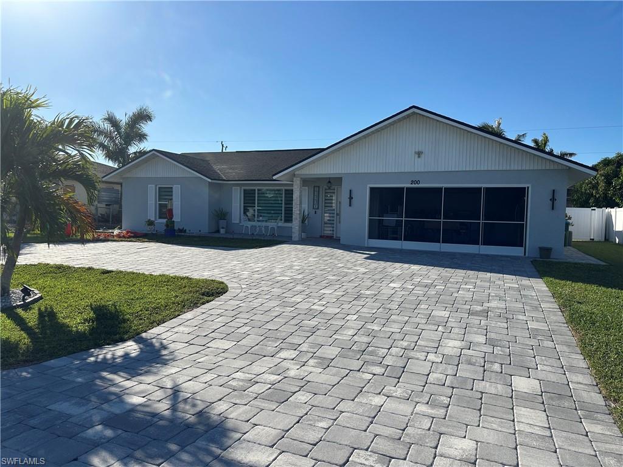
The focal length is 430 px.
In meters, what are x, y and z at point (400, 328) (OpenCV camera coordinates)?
(1.21, 1.30, 5.93)

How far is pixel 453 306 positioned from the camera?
7.17 m

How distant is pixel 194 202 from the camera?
790 inches

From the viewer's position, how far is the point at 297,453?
2.99 metres

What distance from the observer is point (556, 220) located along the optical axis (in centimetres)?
1343

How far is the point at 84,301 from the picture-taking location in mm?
6992

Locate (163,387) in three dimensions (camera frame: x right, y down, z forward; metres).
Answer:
(-1.37, 1.43, 4.04)

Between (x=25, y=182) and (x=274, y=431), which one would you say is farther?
(x=25, y=182)

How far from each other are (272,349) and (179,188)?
54.0 feet

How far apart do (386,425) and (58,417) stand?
8.44ft

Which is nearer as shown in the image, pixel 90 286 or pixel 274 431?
pixel 274 431

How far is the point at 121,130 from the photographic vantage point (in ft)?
88.4

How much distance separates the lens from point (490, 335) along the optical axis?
18.8 ft

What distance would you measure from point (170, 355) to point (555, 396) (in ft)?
12.9

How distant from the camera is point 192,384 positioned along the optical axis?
13.4 feet

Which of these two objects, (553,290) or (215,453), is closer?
(215,453)

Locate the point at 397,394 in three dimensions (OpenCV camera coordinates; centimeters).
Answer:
(78, 147, 396)

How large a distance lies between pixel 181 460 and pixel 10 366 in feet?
8.89

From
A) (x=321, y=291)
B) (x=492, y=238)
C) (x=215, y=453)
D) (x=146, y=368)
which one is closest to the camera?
(x=215, y=453)

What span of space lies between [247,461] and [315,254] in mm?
10602

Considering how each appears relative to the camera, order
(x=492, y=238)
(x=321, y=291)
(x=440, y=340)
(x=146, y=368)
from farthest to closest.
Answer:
1. (x=492, y=238)
2. (x=321, y=291)
3. (x=440, y=340)
4. (x=146, y=368)

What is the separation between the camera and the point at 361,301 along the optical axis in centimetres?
744

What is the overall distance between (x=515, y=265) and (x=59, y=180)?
435 inches
